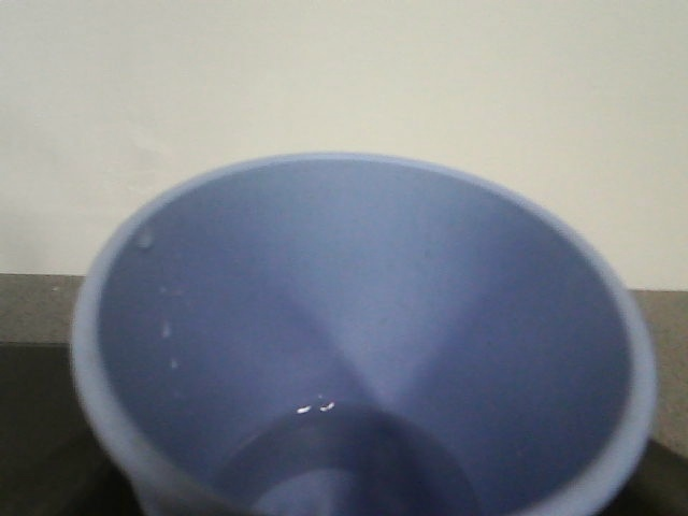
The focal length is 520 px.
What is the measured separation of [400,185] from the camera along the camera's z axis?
13.7 centimetres

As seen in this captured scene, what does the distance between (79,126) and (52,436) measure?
235 millimetres

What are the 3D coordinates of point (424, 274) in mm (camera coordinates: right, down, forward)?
(20, 7, 140)

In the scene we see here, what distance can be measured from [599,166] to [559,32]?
0.372 feet

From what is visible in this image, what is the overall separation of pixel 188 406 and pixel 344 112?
1.083 ft

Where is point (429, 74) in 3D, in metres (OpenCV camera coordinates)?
(0.061, -0.131, 0.400)

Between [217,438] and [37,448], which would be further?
[37,448]

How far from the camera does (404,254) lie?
14.1 cm

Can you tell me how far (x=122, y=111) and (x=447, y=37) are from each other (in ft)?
0.814

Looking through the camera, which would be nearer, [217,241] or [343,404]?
[217,241]

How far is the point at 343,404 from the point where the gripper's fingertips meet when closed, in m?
0.027

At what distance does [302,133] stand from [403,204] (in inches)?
11.33

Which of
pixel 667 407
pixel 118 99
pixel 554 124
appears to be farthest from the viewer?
pixel 554 124

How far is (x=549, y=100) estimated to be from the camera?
1.359 ft

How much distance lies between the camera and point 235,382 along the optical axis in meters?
0.098

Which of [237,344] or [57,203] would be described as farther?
[57,203]

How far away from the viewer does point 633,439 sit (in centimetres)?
7.3

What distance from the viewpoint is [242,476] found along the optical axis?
89 mm

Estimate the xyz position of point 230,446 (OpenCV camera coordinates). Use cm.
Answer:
(-1.8, 3.1, 8.1)

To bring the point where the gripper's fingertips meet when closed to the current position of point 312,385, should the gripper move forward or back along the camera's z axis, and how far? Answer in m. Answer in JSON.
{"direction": "forward", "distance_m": 0.024}

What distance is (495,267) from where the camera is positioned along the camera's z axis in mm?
124

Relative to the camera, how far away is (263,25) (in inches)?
14.93

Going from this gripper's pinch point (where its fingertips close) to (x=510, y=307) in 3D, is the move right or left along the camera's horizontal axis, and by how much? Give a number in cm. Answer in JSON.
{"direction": "right", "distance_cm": 3.5}

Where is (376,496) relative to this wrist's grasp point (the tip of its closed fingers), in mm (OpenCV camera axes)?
(6, 25, 4)

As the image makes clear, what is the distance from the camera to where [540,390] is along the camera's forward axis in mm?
100

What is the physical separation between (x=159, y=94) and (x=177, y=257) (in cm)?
32.2

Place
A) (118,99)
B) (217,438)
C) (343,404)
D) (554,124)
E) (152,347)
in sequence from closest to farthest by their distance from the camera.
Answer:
(217,438)
(152,347)
(343,404)
(118,99)
(554,124)
